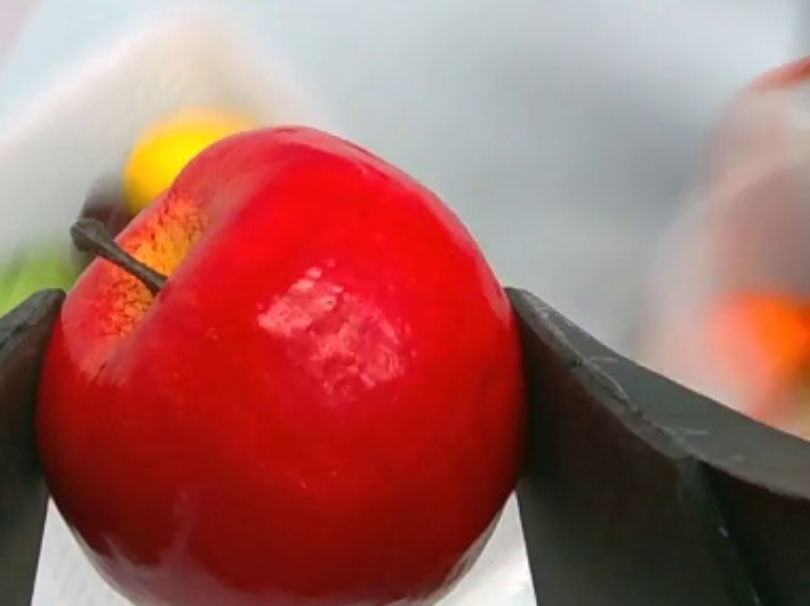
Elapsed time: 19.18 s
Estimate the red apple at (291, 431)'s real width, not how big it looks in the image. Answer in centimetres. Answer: Roughly 7.2 cm.
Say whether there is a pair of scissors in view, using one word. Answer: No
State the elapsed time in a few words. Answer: 19.18 s
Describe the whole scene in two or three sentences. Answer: A shiny red apple with a dark stem is held between two dark gripper fingers. Behind it, the background is pale and heavily blurred, with a yellow round shape and a patch of green at the left. At the right there is a blurry reddish, see-through-looking shape with an orange patch.
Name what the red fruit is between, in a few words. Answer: Two dark gripper fingers
